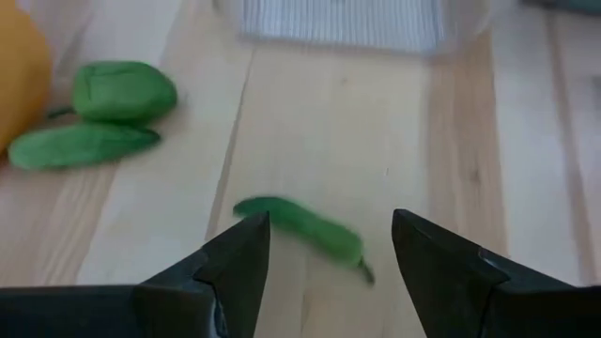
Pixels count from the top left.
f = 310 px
**Where along the depth axis is the point at (24, 117), counting from the camera?**
Approx. 11.5cm.

**am i right that the point at (491, 205) is further from camera than the point at (247, 272)
Return a boolean.**
True

**Depth reading at the small green chili at (305, 230)?**
Approx. 12.2cm.

**Camera-to-point at (101, 49) range?**
Approx. 14.7cm.

**Estimate depth: the point at (54, 43).**
Approx. 14.6cm.

**If I drew a straight line from the point at (491, 205) to the small green chili at (305, 230), how long would it be?**
Approx. 8.9cm.

**quick q: the point at (360, 15) under 7cm from the cam? Return a boolean.**
False

**I want to know how far the point at (360, 15) is from the point at (219, 65).**
Approx. 8.3cm.

